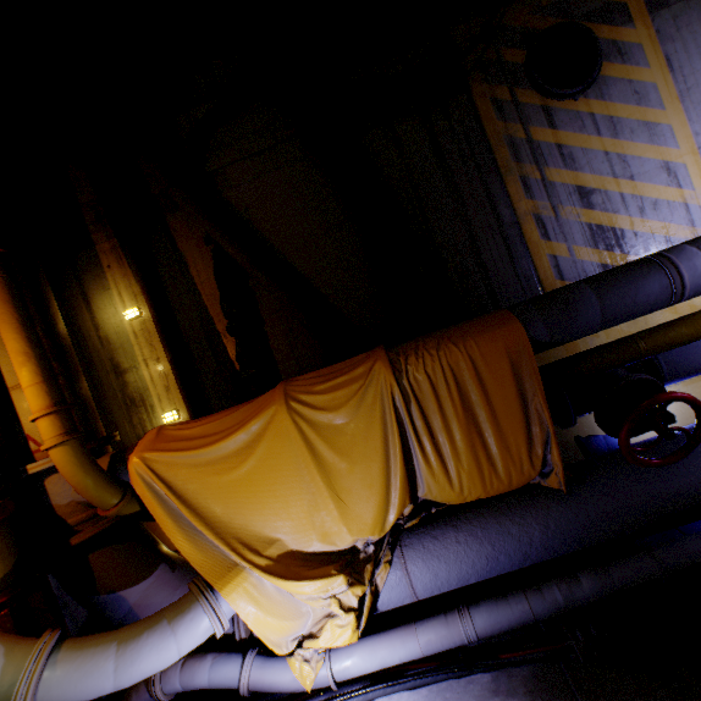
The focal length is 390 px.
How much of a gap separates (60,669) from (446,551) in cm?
289

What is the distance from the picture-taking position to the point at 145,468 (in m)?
3.51

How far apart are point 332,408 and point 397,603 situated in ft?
6.05

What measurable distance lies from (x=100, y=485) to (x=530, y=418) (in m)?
3.82

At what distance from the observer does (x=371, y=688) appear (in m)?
3.06

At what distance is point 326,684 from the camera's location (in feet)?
10.6

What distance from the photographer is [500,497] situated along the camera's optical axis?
12.0 ft

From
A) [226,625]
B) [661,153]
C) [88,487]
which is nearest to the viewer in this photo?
[226,625]

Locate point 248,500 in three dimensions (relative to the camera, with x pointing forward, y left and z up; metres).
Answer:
(3.52, 0.89, -1.31)

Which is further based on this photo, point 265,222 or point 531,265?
point 265,222

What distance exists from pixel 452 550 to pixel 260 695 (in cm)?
211

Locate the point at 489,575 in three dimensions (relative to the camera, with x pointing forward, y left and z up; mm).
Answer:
(3452, -1224, -1974)

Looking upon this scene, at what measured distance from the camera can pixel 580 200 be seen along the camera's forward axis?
4.33 metres

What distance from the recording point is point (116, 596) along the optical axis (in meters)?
3.84

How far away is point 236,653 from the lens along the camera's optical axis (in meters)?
3.42

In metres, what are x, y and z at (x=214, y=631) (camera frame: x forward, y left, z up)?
(3.18, 1.06, -2.21)

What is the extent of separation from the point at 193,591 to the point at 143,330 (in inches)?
123

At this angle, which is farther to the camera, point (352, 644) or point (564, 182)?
point (564, 182)

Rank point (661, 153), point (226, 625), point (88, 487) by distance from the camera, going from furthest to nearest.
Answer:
1. point (661, 153)
2. point (88, 487)
3. point (226, 625)

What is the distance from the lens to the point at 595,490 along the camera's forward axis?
339 cm

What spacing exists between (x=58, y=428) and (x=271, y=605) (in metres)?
2.33

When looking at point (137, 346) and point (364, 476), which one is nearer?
point (364, 476)

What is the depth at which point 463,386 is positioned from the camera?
3.41m
